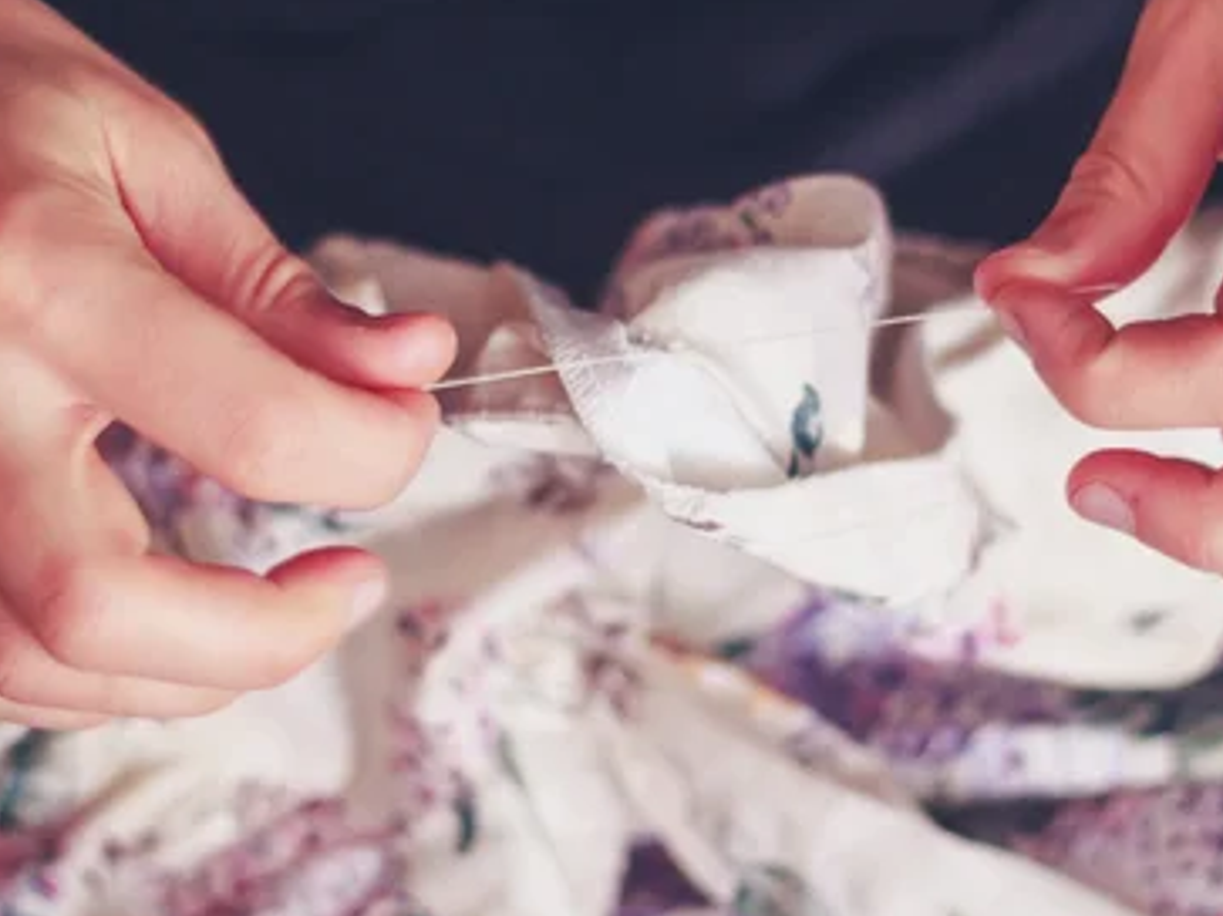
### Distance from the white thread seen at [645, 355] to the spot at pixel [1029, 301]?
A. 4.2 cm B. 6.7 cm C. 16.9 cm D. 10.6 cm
B

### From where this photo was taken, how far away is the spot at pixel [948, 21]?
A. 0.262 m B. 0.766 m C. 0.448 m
C

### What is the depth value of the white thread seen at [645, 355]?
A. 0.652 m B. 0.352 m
B

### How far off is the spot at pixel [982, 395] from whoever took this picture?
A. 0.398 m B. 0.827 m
A

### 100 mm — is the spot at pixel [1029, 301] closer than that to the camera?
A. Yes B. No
B

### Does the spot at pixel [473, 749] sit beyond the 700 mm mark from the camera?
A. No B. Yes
A

